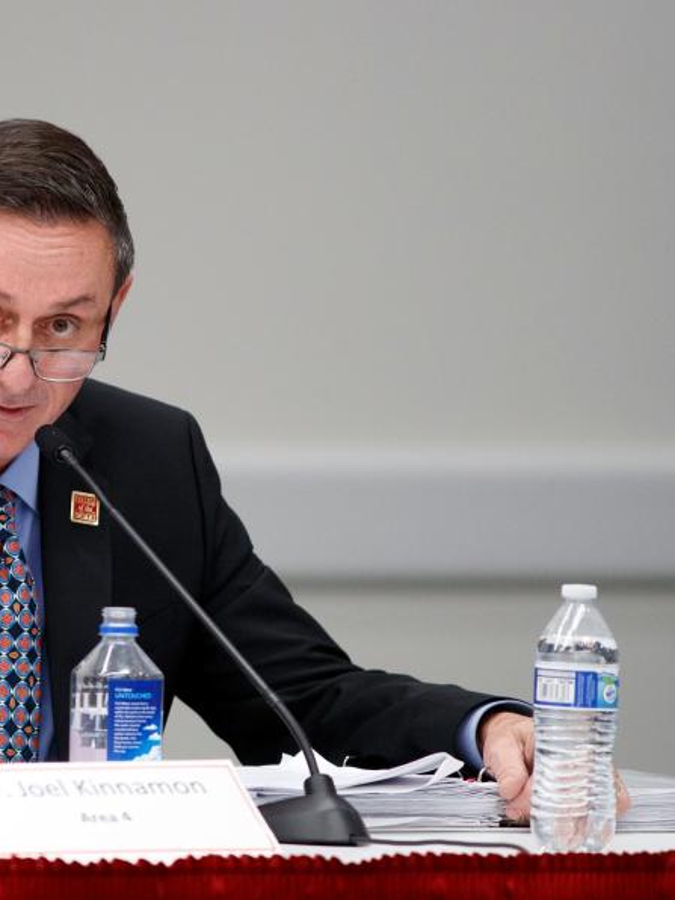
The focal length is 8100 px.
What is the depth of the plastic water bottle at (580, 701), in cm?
669.0
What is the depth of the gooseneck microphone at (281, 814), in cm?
662.0
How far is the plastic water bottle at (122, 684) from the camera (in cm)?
692.6
